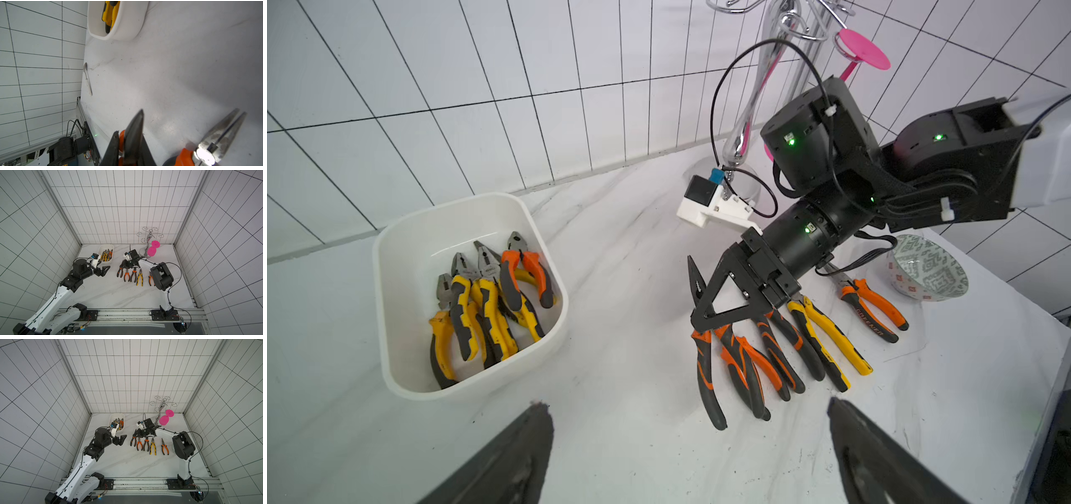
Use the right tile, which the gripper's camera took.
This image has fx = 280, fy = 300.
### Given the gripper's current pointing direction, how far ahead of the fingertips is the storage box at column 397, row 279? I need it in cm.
23 centimeters

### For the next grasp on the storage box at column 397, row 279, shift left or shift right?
Left

